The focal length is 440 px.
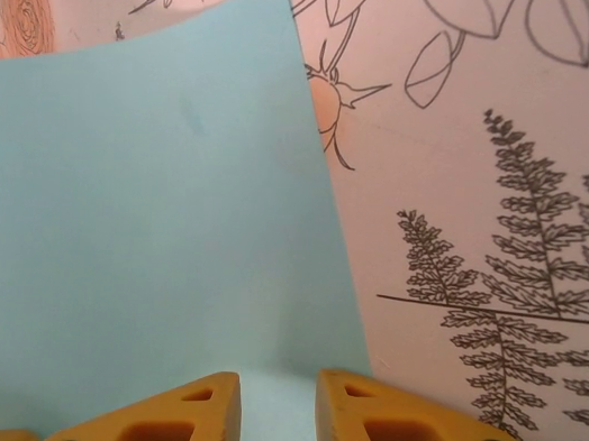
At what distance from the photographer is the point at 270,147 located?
0.283 feet

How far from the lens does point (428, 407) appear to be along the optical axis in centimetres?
7.4

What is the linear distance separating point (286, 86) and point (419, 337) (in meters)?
0.050

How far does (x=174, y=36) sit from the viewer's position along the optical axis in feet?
0.315

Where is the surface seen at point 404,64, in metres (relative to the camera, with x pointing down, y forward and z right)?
(-0.023, 0.066, 0.016)

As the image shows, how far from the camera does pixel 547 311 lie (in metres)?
0.061

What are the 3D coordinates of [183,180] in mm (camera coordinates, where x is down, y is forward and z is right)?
(-10, 105, -26)

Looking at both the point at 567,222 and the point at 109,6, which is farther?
the point at 109,6

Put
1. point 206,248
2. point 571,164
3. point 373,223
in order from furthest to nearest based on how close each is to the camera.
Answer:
point 206,248, point 373,223, point 571,164

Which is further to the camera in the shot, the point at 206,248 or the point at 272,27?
the point at 206,248

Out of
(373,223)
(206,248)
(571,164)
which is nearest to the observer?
(571,164)

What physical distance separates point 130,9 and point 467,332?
10.0 cm

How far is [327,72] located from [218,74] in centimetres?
2.7

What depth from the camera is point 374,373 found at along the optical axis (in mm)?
84

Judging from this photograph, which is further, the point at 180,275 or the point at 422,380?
the point at 180,275

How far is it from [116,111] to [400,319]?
88mm

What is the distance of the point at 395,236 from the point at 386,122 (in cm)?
1.8

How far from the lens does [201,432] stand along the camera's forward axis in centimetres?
6.6

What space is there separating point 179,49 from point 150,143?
2.5 centimetres

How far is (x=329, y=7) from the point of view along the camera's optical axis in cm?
7.1

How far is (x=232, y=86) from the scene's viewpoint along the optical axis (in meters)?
0.089

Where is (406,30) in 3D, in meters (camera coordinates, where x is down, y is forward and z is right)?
(-0.027, 0.064, 0.016)

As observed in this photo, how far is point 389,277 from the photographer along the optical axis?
0.076 metres
